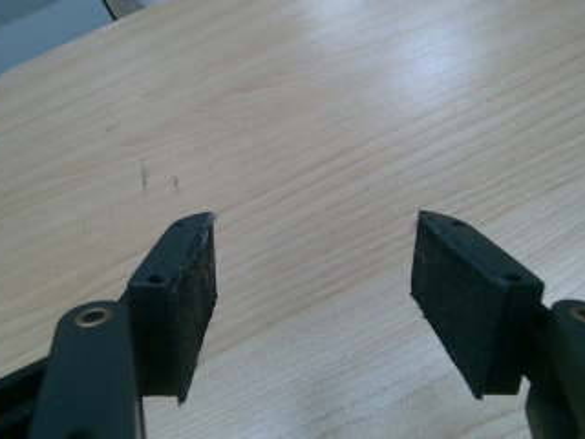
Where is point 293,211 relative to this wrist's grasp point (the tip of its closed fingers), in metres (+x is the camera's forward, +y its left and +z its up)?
(0.096, 0.004, 0.012)

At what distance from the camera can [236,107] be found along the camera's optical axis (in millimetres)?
278

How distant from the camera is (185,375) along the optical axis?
79 mm

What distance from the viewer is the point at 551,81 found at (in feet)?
0.732

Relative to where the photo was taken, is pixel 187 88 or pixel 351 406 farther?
pixel 187 88

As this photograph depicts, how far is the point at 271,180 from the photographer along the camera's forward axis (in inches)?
8.98

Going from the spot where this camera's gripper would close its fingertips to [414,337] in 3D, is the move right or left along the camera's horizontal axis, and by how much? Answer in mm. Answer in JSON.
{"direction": "right", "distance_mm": 43}

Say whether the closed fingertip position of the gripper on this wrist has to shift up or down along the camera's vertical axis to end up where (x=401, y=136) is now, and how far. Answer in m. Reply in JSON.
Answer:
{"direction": "up", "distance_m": 0.054}

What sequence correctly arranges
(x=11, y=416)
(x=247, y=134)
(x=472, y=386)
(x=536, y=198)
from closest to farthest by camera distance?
(x=11, y=416)
(x=472, y=386)
(x=536, y=198)
(x=247, y=134)

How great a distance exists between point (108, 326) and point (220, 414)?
11.0 centimetres

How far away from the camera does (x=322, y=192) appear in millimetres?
213

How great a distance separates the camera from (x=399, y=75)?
0.257m

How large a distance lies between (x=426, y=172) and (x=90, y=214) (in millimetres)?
203

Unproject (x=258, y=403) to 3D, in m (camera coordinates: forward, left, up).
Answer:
(0.156, 0.014, -0.073)

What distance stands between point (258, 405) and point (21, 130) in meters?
0.325

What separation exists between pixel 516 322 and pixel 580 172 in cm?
15.0

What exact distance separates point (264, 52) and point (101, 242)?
191 millimetres

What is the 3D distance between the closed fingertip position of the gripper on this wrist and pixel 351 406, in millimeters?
73

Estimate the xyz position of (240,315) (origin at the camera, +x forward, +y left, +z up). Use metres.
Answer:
(0.181, 0.024, -0.044)

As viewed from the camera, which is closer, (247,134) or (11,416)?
(11,416)

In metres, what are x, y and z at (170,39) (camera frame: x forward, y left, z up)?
(0.369, 0.115, 0.170)

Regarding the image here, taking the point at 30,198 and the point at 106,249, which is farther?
the point at 30,198

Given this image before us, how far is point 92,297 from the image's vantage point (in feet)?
0.679

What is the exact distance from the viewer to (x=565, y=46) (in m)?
0.237

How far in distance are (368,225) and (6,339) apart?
19.9 cm

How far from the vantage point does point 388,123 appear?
234 mm

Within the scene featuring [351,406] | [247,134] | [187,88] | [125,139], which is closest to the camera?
[351,406]
